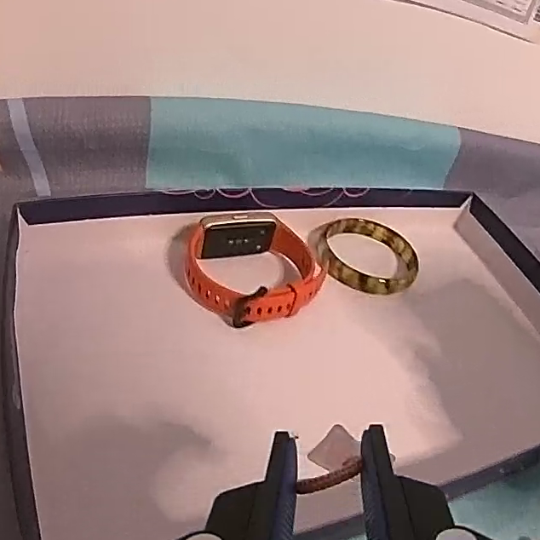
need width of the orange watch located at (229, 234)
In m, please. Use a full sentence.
To fit around the orange watch located at (229, 234), the fingers should spread 0.068 m.
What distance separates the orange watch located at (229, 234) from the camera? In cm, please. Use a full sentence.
The orange watch located at (229, 234) has a depth from the camera of 26.7 cm.
